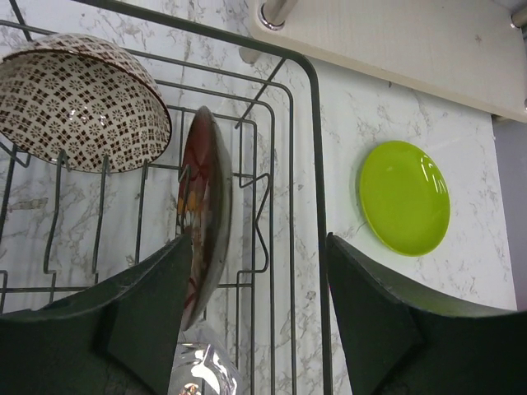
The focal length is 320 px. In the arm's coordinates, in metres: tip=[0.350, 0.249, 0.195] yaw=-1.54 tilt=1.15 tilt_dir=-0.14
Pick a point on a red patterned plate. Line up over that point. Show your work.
Red patterned plate: pixel (206, 216)
Where the gripper would land: (225, 253)
Gap right in the image ≈ -0.012 m
Gap up in the image ≈ 0.023 m
Image right, in the arm's axes = (cos(yaw), sin(yaw)) = (cos(-1.54), sin(-1.54)) = (0.031, -1.000)
Image up, in the arm's axes = (-sin(yaw), cos(yaw)) = (1.000, 0.031)
Move = gap right × image right + gap up × image up = -0.012 × (0.031, -1.000) + 0.023 × (1.000, 0.031) = (0.023, 0.013) m
New position = tip + move = (0.350, 0.249) + (0.023, 0.013) = (0.373, 0.262) m
Length of the move = √(0.023² + 0.013²) = 0.026 m
Lined up to begin with (within 0.02 m)? 0.026 ≥ 0.02, so no
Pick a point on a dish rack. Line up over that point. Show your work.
Dish rack: pixel (255, 173)
Where the gripper would land: (225, 253)
Gap right in the image ≈ 0.061 m
Gap up in the image ≈ 0.095 m
Image right, in the arm's axes = (cos(yaw), sin(yaw)) = (cos(-1.54), sin(-1.54)) = (0.031, -1.000)
Image up, in the arm's axes = (-sin(yaw), cos(yaw)) = (1.000, 0.031)
Move = gap right × image right + gap up × image up = 0.061 × (0.031, -1.000) + 0.095 × (1.000, 0.031) = (0.097, -0.058) m
New position = tip + move = (0.350, 0.249) + (0.097, -0.058) = (0.447, 0.191) m
Length of the move = √(0.097² + (-0.058)²) = 0.113 m
Lined up to begin with (within 0.02 m)? 0.113 ≥ 0.02, so no
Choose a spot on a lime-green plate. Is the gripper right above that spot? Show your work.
Lime-green plate: pixel (405, 202)
Where the gripper would land: (225, 253)
Gap right in the image ≈ 0.272 m
Gap up in the image ≈ 0.080 m
Image right, in the arm's axes = (cos(yaw), sin(yaw)) = (cos(-1.54), sin(-1.54)) = (0.031, -1.000)
Image up, in the arm's axes = (-sin(yaw), cos(yaw)) = (1.000, 0.031)
Move = gap right × image right + gap up × image up = 0.272 × (0.031, -1.000) + 0.080 × (1.000, 0.031) = (0.088, -0.270) m
New position = tip + move = (0.350, 0.249) + (0.088, -0.270) = (0.438, -0.021) m
Length of the move = √(0.088² + (-0.270)²) = 0.284 m
Lined up (within 0.02 m)? 0.284 ≥ 0.02, so no
